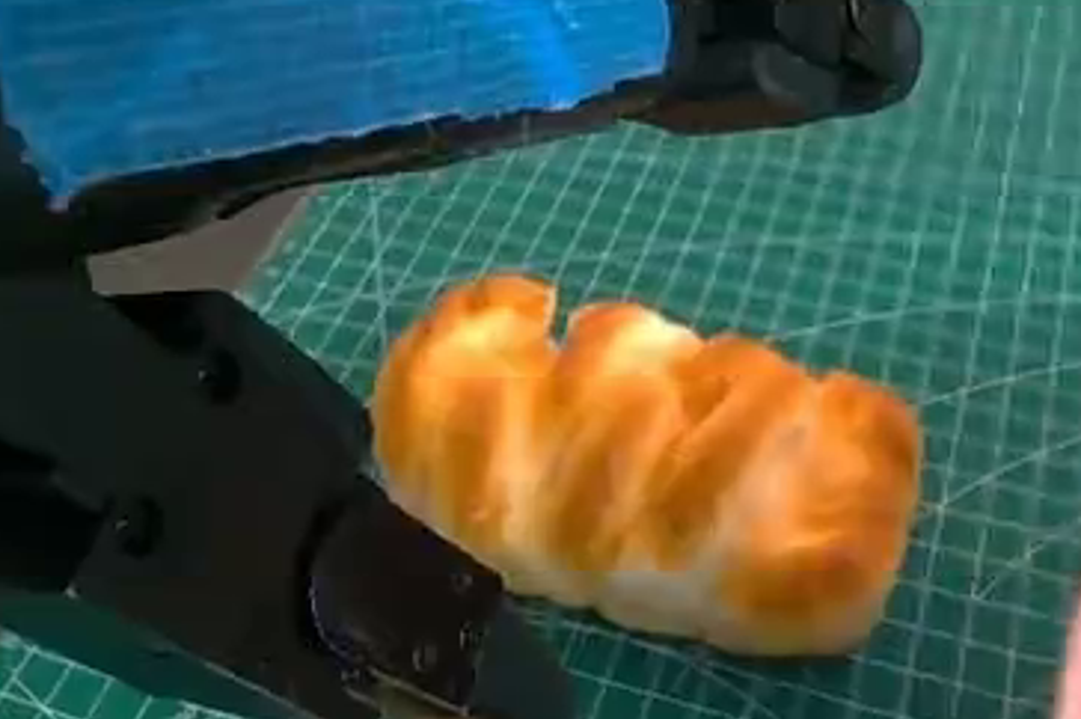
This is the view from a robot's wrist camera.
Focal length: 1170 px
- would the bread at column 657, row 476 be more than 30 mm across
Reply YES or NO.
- YES.
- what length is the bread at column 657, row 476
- Approximately 108 mm.
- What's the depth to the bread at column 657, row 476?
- Approximately 218 mm.
